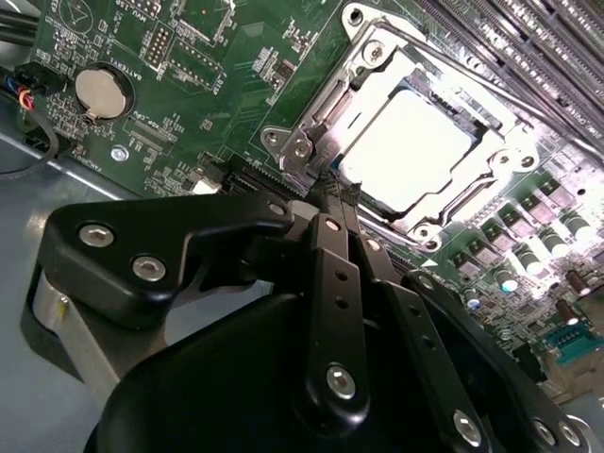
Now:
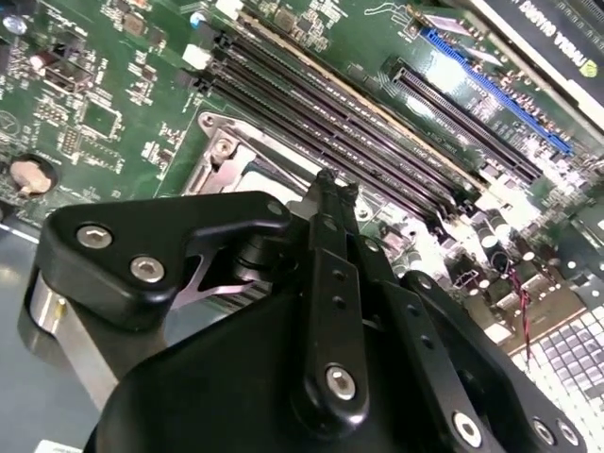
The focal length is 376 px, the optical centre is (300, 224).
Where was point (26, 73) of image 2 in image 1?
out of view
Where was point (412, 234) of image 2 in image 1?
[581, 193]
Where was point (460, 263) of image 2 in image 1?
out of view
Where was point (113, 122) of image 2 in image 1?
[223, 16]
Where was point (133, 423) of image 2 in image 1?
on the gripper
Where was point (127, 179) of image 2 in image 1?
[226, 104]
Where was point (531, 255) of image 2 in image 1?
out of view
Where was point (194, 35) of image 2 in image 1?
out of view
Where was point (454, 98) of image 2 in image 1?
out of view
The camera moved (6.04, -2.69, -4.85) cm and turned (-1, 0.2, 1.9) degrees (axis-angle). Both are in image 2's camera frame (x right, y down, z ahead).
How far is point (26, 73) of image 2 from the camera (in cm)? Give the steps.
In image 1: out of view, so can't triangulate
Estimated depth ≈ 17.0 cm
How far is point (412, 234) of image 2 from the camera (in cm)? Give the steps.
In image 1: (581, 193)
Lens distortion: small
With the camera's turn undone = (581, 193) rotated by (1, -0.2, -1.9) degrees = (578, 177)
Disparity in x = 578 - 412 = 166 px
Pixels from centre = 578 - 300 = 278 px
Depth = (focal length × move right - pixels from centre × move ahead) / disparity = (376 × 6.04 - 278 × (-4.85)) / 166 = (2271.04 - (-1348.3)) / 166 = 3619.34 / 166 = 21.8 cm
